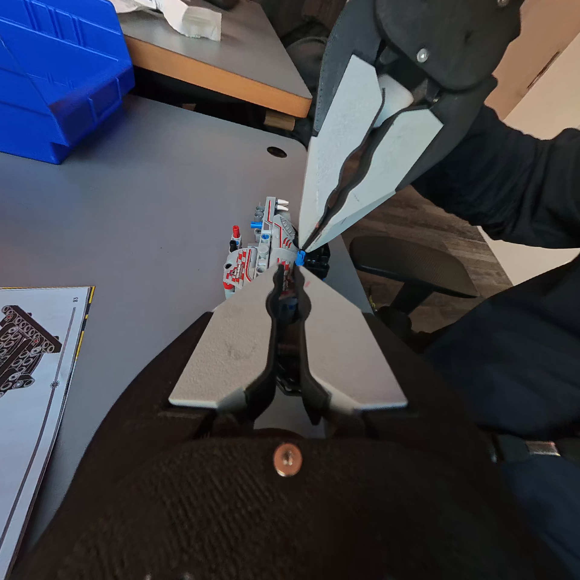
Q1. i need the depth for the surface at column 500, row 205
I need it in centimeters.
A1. 29.0 cm

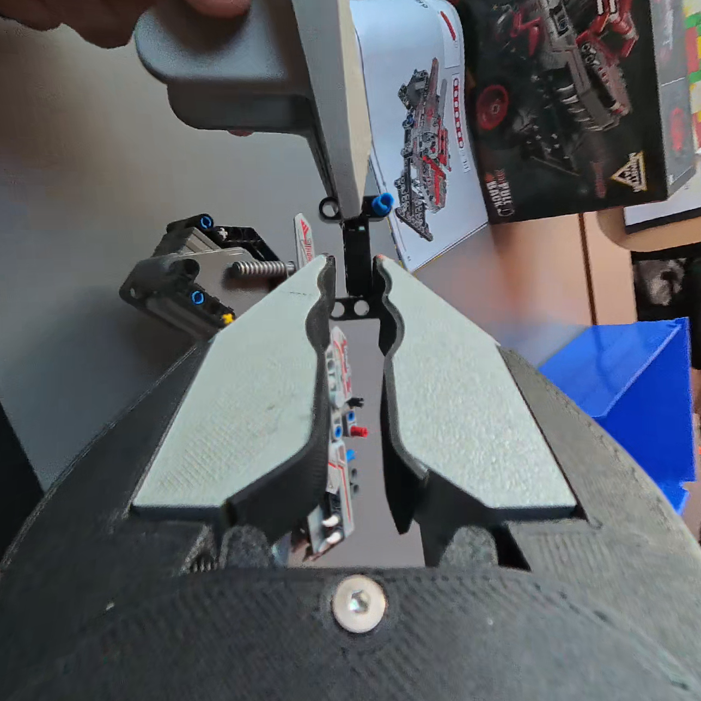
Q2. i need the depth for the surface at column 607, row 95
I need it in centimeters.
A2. 28.6 cm

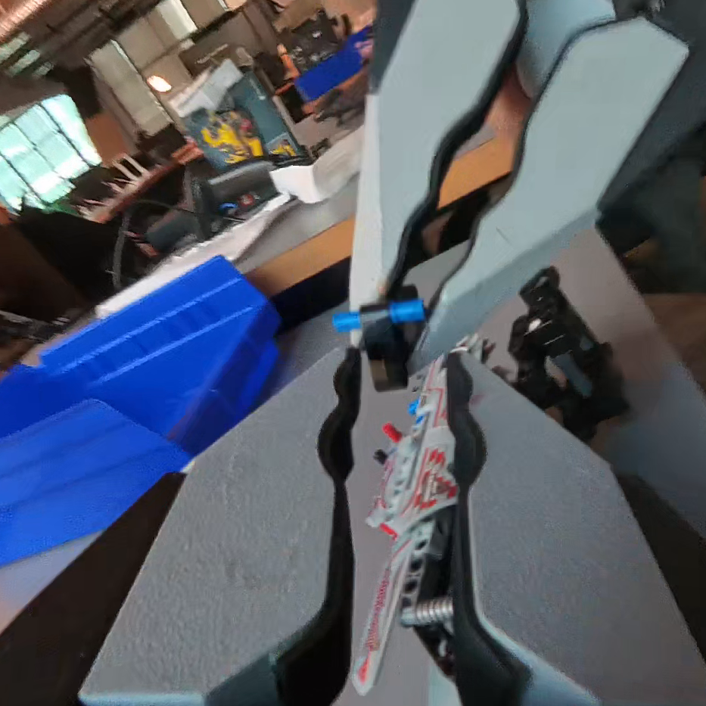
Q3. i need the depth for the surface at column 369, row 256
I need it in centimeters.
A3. 16.3 cm

